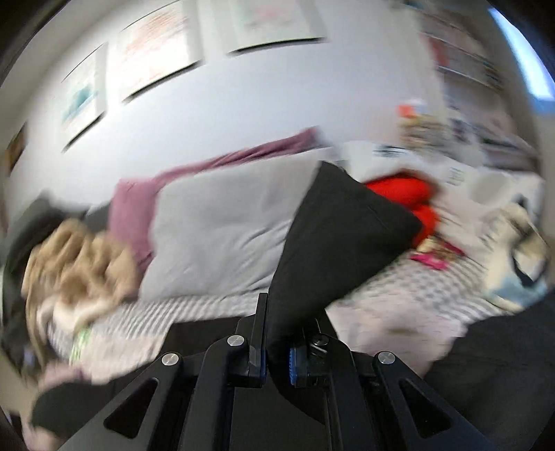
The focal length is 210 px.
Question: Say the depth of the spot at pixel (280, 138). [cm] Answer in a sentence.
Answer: The range from the camera to the spot at pixel (280, 138) is 95.0 cm.

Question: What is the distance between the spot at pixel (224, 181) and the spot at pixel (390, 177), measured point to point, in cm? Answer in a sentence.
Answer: The straight-line distance between the spot at pixel (224, 181) and the spot at pixel (390, 177) is 59.3 cm.

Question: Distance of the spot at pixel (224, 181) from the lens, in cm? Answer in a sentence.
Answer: The distance between the lens and the spot at pixel (224, 181) is 76.3 cm.

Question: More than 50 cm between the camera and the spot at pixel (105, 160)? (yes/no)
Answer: Yes.

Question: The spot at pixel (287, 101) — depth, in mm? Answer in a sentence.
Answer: Along the camera's viewing axis, the spot at pixel (287, 101) is 907 mm out.

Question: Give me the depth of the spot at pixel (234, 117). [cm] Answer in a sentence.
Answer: The camera sees the spot at pixel (234, 117) at a depth of 92.5 cm.

